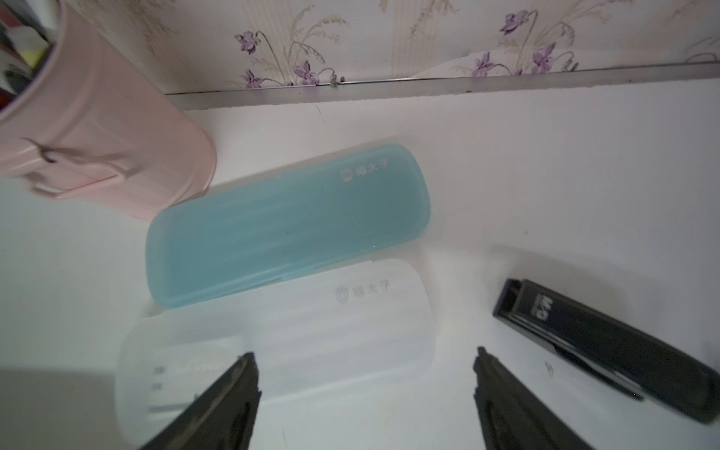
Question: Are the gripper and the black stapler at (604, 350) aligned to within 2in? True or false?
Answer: false

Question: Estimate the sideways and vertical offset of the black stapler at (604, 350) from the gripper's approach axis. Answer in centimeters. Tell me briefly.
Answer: It's 13.7cm right and 3.6cm down in the gripper's frame.

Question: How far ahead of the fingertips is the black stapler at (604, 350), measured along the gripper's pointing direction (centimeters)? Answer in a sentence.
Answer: The gripper's remaining advance to be level with the black stapler at (604, 350) is 3.6cm.

